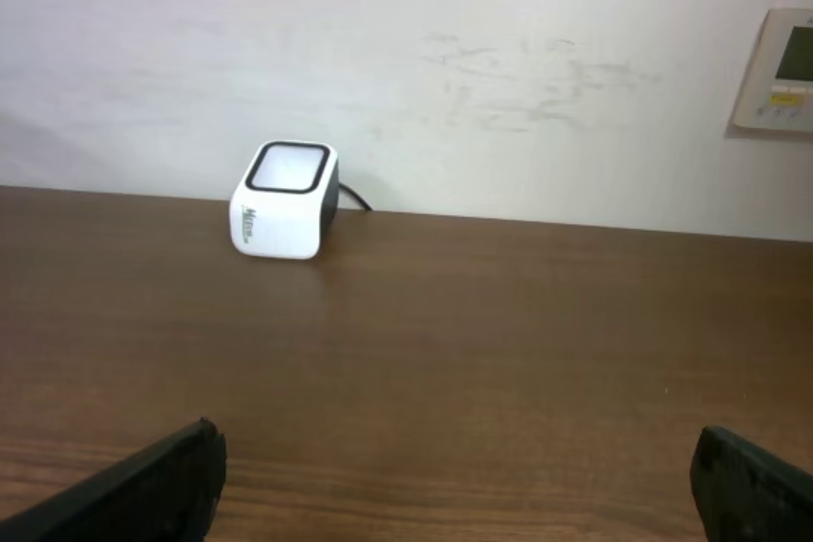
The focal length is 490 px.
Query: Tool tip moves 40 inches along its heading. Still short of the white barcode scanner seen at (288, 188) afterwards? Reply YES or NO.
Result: NO
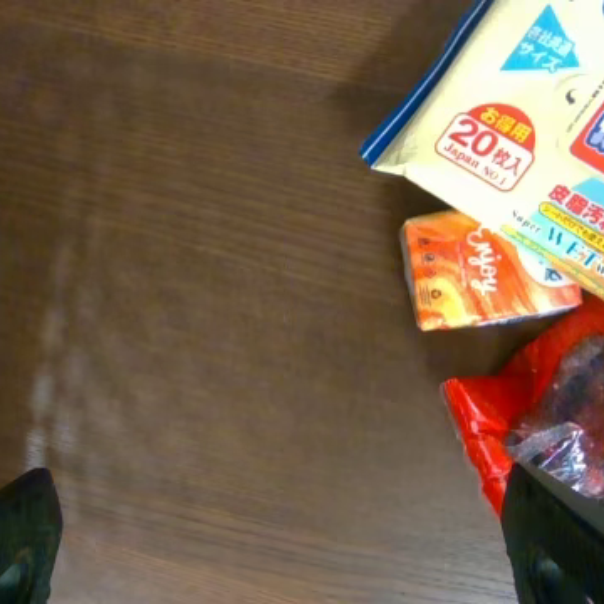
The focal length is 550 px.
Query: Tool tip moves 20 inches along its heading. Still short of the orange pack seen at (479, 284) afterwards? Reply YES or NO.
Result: NO
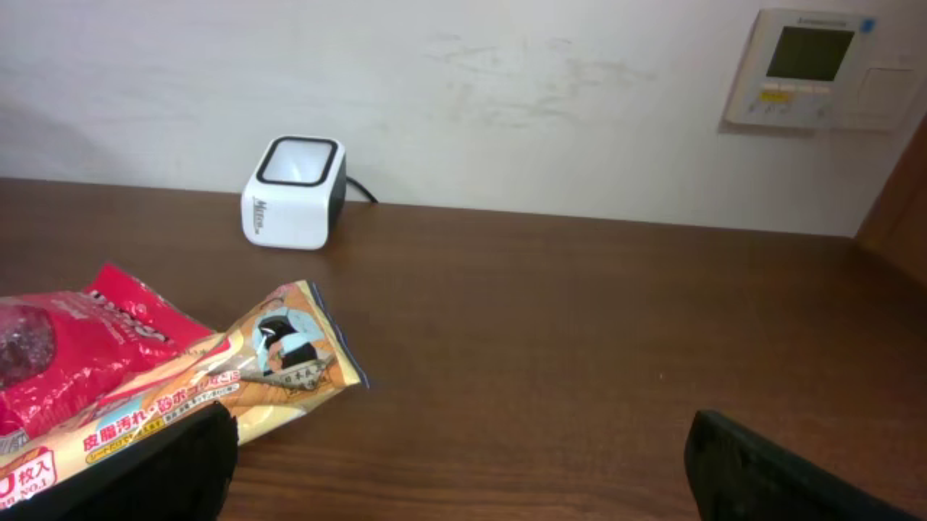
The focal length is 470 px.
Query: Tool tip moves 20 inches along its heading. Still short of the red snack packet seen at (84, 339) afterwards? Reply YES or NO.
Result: NO
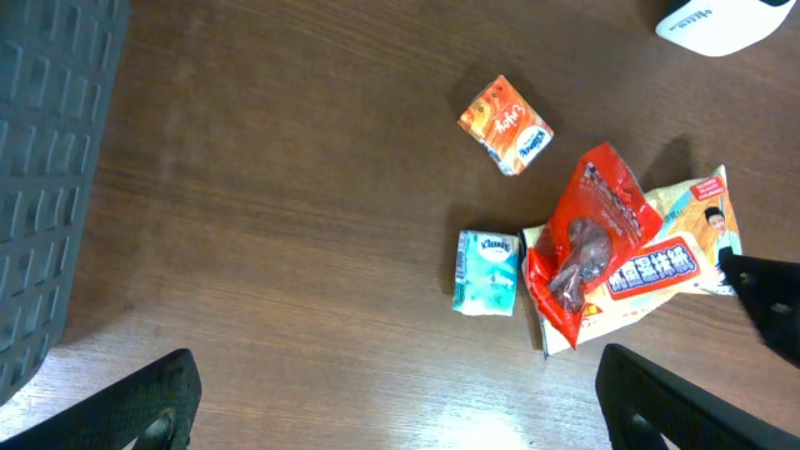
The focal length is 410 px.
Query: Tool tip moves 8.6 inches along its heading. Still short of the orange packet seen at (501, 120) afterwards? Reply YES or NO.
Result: YES
